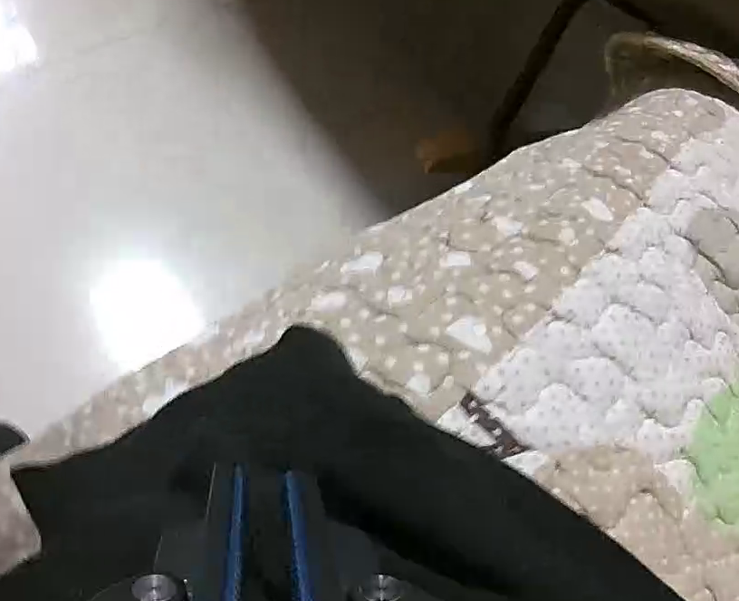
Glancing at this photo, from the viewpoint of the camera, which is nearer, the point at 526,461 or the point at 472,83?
the point at 526,461

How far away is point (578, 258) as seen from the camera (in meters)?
0.192

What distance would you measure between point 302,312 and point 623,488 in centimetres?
11.7

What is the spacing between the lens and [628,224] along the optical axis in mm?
207

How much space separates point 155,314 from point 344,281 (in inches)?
14.31

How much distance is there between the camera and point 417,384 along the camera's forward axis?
15.9 cm

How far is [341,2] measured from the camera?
0.765 meters

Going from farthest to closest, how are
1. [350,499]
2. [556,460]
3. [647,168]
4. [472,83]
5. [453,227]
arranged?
[472,83], [647,168], [453,227], [556,460], [350,499]

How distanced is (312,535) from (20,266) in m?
0.518

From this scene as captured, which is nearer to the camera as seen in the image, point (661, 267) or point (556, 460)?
point (556, 460)

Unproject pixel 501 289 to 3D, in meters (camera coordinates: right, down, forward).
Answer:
(0.044, -0.004, 0.181)

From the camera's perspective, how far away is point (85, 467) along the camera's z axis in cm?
13.5

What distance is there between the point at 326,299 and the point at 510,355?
0.205ft

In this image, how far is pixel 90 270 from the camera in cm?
49.7

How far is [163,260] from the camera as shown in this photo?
1.714ft

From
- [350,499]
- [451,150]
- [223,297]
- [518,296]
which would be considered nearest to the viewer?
[350,499]

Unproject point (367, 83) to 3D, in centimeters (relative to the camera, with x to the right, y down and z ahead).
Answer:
(0.6, -28.4, 69.5)

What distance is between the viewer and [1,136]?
1.728 ft

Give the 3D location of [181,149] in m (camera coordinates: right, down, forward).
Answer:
(-0.205, -0.172, 0.581)

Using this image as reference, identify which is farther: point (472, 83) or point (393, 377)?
point (472, 83)

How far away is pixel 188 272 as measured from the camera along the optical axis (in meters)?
0.524

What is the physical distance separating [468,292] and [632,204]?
3.76 inches

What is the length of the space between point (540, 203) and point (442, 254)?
53mm
